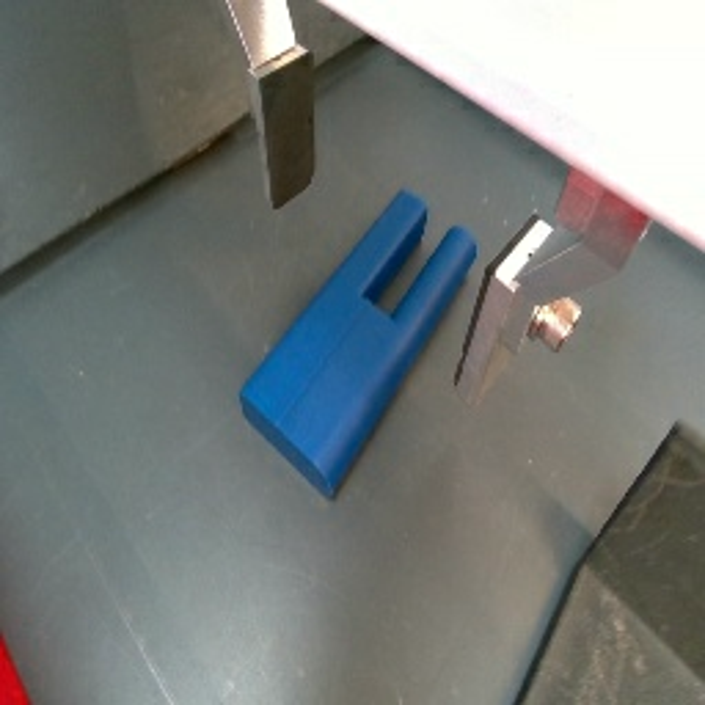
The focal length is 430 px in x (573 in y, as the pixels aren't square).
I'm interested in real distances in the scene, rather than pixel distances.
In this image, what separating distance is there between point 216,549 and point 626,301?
0.595 ft

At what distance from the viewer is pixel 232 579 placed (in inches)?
5.11

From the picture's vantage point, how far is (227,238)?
0.192 meters

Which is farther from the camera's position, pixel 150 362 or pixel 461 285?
pixel 461 285

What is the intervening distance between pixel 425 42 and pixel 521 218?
0.471ft

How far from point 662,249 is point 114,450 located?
24.2 cm

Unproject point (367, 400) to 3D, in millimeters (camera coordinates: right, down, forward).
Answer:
(8, 11, 142)

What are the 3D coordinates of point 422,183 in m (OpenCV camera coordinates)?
(0.039, -0.064, 0.214)

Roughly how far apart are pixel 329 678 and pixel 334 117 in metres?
0.203

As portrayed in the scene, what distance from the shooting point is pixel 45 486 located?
14.0 cm

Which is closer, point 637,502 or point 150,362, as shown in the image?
point 637,502

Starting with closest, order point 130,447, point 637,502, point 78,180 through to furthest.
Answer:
point 637,502 → point 130,447 → point 78,180

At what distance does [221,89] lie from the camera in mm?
212

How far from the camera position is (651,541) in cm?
12.0

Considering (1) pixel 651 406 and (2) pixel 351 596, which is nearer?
(2) pixel 351 596

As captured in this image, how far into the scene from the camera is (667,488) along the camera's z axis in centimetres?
11.7

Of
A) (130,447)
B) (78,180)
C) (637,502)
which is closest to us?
(637,502)

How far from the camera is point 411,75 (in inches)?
10.13

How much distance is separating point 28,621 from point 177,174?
151mm

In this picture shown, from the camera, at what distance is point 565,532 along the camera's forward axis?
140mm

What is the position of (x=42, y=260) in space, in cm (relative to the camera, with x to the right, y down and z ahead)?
(-12.8, -3.0, 18.1)

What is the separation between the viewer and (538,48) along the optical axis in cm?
6.8

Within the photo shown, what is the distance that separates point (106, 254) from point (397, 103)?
0.538 feet
